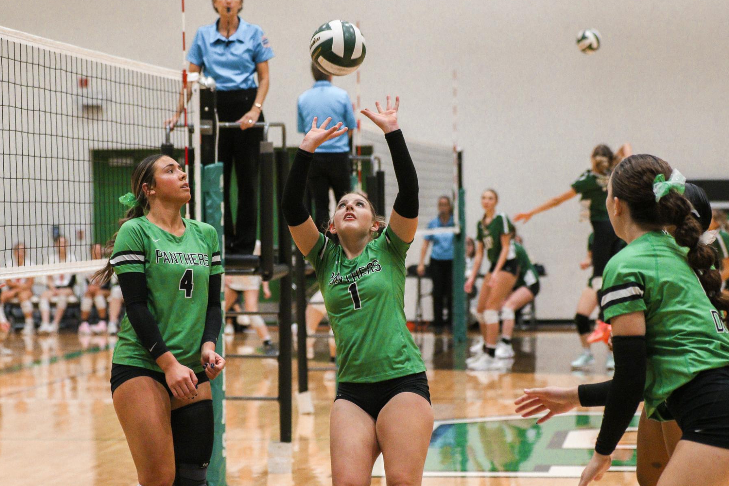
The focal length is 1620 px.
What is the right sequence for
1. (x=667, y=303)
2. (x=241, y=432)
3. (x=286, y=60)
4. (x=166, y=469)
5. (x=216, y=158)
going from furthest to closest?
(x=286, y=60)
(x=241, y=432)
(x=216, y=158)
(x=166, y=469)
(x=667, y=303)

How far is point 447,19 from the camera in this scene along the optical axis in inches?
956

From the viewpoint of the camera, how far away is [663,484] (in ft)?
13.5

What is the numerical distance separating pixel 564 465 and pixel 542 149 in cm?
1483

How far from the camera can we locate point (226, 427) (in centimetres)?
1204

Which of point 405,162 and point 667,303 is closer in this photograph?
point 667,303

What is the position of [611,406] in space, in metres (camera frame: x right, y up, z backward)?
(0.65, -0.43, -4.30)

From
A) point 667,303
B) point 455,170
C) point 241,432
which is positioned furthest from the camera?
point 455,170

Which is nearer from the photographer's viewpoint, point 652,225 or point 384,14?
point 652,225

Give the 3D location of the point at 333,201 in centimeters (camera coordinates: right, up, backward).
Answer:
(-42, 56, -2197)

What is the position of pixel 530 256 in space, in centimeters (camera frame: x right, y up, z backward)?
(245, -19, -2395)

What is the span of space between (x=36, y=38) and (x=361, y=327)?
2.39 m

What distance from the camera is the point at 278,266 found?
10.2 meters

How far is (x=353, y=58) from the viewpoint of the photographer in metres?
7.82

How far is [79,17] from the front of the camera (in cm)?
2526

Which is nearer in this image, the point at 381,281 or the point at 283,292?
the point at 381,281

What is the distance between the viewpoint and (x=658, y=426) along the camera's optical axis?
213 inches

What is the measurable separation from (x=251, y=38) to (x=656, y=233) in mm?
5708

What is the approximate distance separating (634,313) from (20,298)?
797 inches

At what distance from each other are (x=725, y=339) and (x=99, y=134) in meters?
21.1

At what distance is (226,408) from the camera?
13631 mm

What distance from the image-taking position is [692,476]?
4032mm

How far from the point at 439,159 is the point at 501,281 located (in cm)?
749
